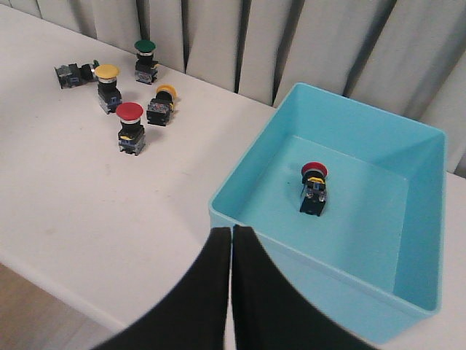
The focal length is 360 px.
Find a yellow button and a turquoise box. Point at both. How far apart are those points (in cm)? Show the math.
Yellow button: pixel (105, 71), depth ~ 58.2 cm
Turquoise box: pixel (362, 260), depth ~ 46.9 cm
Difference in the image plane ~ 46.4 cm
Depth difference = 58.2 - 46.9 = 11.3 cm
Distance = sqrt(difference in the image plane**2 + depth difference**2) = sqrt(46.4**2 + 11.3**2) = 47.8 cm
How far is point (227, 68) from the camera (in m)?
0.696
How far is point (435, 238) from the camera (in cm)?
39.2
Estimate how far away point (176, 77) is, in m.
0.736
